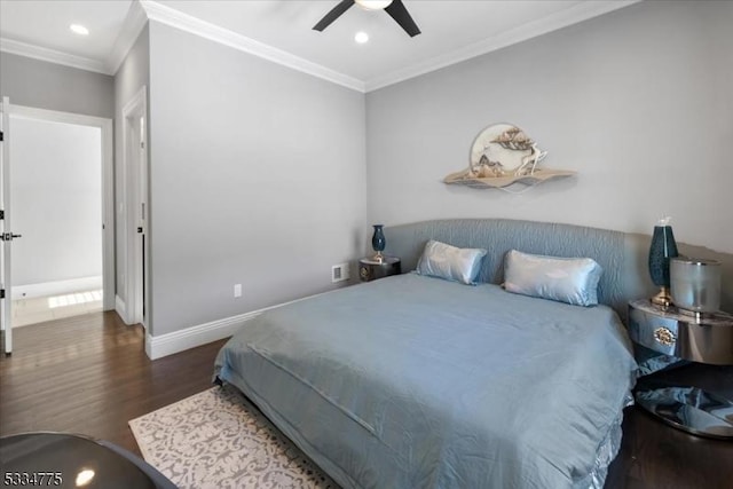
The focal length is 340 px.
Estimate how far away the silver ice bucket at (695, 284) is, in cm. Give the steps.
Endpoints: (695, 258), (695, 312)
Actual size ~ 29.7 cm
Size in the image = 312 - 258 = 54 px
Distance = focal length * actual size / size in the image = 340 * 29.7 / 54 = 187.0 cm
